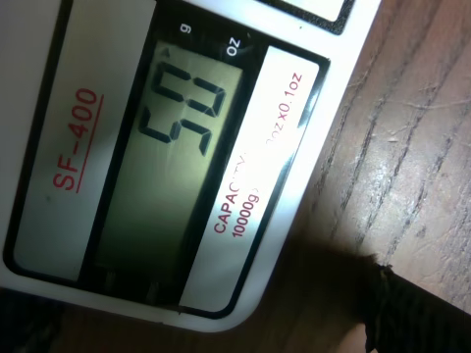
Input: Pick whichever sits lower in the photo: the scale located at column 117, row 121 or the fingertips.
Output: The fingertips
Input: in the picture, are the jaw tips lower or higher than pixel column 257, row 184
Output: Lower
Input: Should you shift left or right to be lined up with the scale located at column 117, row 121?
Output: Left
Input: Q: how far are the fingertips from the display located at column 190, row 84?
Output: 2.4 inches
